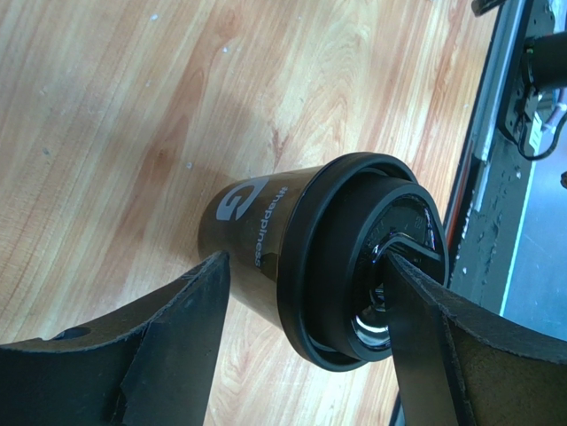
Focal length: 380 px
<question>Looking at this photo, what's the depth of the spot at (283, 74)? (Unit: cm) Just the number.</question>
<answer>24.4</answer>
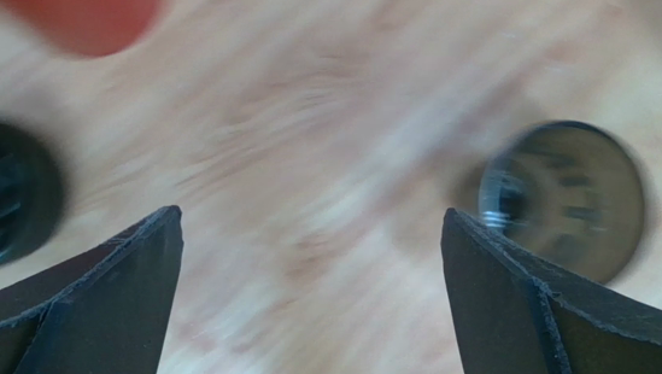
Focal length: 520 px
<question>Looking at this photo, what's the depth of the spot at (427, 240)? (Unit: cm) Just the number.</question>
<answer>35.5</answer>
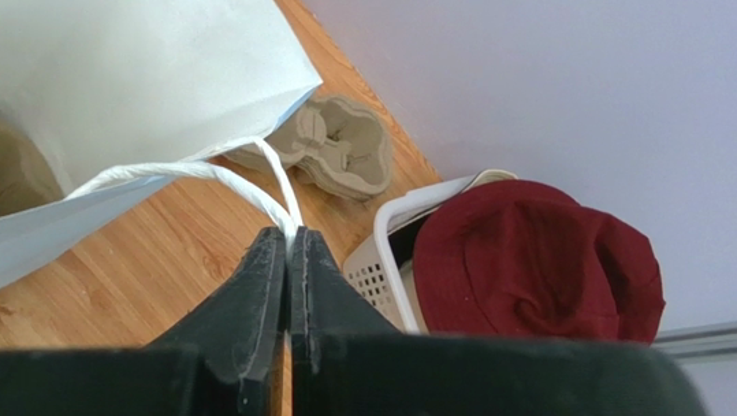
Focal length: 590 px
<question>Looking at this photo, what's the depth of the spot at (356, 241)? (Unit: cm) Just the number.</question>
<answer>65.9</answer>
